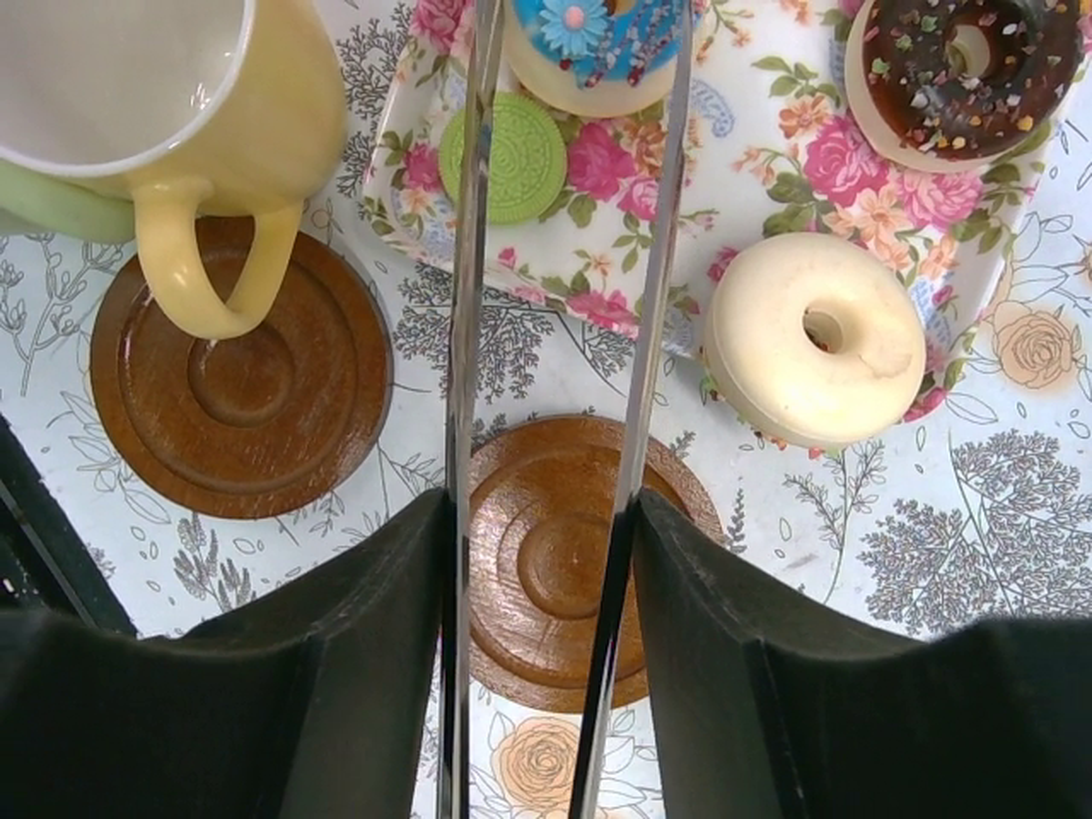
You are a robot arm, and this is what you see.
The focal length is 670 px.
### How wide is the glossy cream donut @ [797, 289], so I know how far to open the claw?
Approx. 0.067 metres.

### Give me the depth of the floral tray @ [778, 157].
Approx. 0.233 metres.

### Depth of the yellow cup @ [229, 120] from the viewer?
Approx. 0.150 metres.

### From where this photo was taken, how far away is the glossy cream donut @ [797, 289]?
Approx. 0.199 metres.

